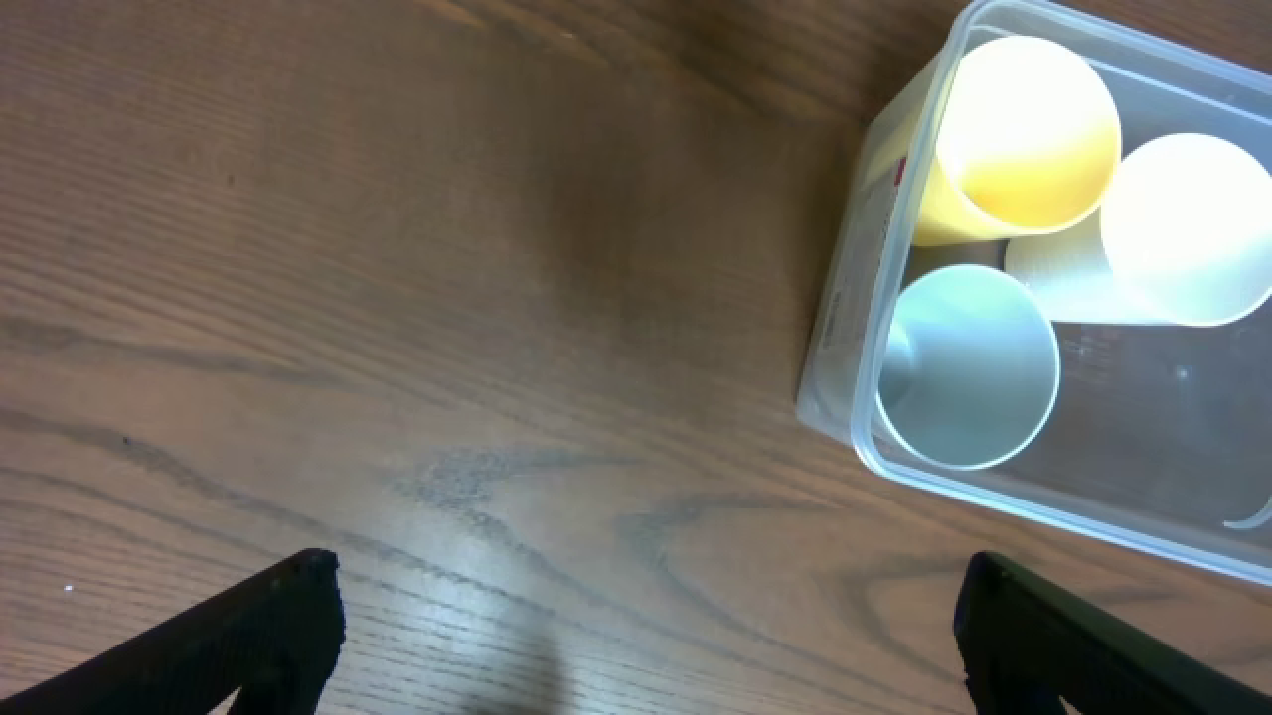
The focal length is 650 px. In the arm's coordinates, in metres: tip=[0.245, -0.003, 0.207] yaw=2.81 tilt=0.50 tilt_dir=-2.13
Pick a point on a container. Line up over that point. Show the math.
Container: at (1141, 473)
Where the gripper would land: (581, 442)
Error right in the picture: about 0.298 m
Error up in the picture: about -0.018 m
Picture right, in the arm's axes = (cos(yaw), sin(yaw)) = (cos(2.81), sin(2.81)) = (-0.946, 0.326)
Picture up, in the arm's axes = (-sin(yaw), cos(yaw)) = (-0.326, -0.946)
Move = error right * picture right + error up * picture up = 0.298 * (-0.946, 0.326) + (-0.018) * (-0.326, -0.946) = (-0.276, 0.114) m
Target = tip + move = (0.245, -0.003) + (-0.276, 0.114) = (-0.031, 0.111) m
Length of the move = sqrt((-0.276)^2 + 0.114^2) = 0.299 m
Lined up before the move (within 0.02 m)? 0.299 >= 0.02, so no
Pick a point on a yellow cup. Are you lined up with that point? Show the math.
Yellow cup: at (1030, 128)
Where the gripper would land: (581, 442)
Error right in the picture: about 0.181 m
Error up in the picture: about 0.137 m
Picture right, in the arm's axes = (cos(yaw), sin(yaw)) = (cos(2.81), sin(2.81)) = (-0.946, 0.326)
Picture up, in the arm's axes = (-sin(yaw), cos(yaw)) = (-0.326, -0.946)
Move = error right * picture right + error up * picture up = 0.181 * (-0.946, 0.326) + 0.137 * (-0.326, -0.946) = (-0.216, -0.071) m
Target = tip + move = (0.245, -0.003) + (-0.216, -0.071) = (0.029, -0.074) m
Length of the move = sqrt((-0.216)^2 + (-0.071)^2) = 0.227 m
Lined up (within 0.02 m)? 0.227 >= 0.02, so no
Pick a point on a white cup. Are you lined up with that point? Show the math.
White cup: at (1163, 261)
Where the gripper would land: (581, 442)
Error right in the picture: about 0.225 m
Error up in the picture: about 0.078 m
Picture right, in the arm's axes = (cos(yaw), sin(yaw)) = (cos(2.81), sin(2.81)) = (-0.946, 0.326)
Picture up, in the arm's axes = (-sin(yaw), cos(yaw)) = (-0.326, -0.946)
Move = error right * picture right + error up * picture up = 0.225 * (-0.946, 0.326) + 0.078 * (-0.326, -0.946) = (-0.238, 0.000) m
Target = tip + move = (0.245, -0.003) + (-0.238, 0.000) = (0.007, -0.003) m
Length of the move = sqrt((-0.238)^2 + 0.000^2) = 0.238 m
Lined up (within 0.02 m)? 0.238 >= 0.02, so no
